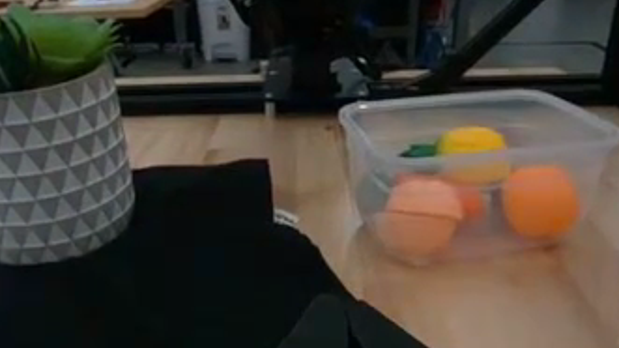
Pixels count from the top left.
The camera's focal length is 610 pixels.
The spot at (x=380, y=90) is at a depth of seventy-five centimetres.
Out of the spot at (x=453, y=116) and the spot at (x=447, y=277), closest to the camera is the spot at (x=447, y=277).
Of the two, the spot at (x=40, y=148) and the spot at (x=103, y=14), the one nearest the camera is the spot at (x=40, y=148).
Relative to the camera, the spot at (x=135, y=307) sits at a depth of thirty-six centimetres.
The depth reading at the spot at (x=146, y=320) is thirty-five centimetres.
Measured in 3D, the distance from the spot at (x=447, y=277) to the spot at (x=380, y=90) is thirty-nine centimetres.
